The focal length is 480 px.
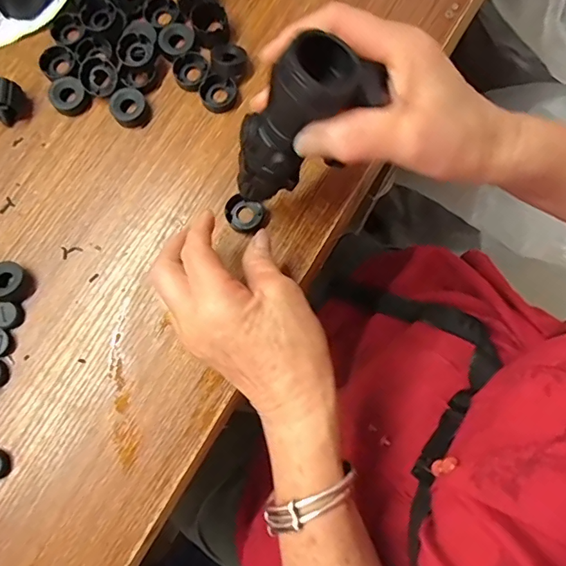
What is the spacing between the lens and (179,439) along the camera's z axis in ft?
1.147

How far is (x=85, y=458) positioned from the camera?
1.143 feet

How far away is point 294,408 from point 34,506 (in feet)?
0.694

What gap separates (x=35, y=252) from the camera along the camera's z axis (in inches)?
15.00

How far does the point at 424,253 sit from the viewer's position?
1.737ft

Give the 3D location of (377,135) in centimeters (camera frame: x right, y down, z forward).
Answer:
(4.9, -7.7, 24.8)

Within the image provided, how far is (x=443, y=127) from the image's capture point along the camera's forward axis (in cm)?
24.8

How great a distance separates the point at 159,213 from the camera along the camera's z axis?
384 millimetres

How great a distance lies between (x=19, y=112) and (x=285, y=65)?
27.4 cm

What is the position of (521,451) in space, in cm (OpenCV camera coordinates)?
(12.5, 8.8, 24.9)

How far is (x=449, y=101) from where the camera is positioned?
0.825 ft

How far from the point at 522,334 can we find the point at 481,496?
193mm

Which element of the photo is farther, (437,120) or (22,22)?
(22,22)

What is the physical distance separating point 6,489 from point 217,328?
21.4 cm

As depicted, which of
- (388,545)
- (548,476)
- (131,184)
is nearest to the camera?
(548,476)

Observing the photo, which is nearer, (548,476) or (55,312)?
(548,476)

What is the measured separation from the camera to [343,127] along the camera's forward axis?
0.812 feet

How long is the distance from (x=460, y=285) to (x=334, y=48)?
1.000ft

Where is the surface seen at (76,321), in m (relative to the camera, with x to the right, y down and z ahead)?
(-0.161, 0.030, 0.370)

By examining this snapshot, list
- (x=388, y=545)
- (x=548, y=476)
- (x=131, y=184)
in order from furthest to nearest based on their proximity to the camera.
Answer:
(x=131, y=184), (x=388, y=545), (x=548, y=476)

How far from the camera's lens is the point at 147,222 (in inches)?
15.07

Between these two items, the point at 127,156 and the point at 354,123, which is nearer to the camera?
the point at 354,123

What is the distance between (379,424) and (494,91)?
2.308 ft
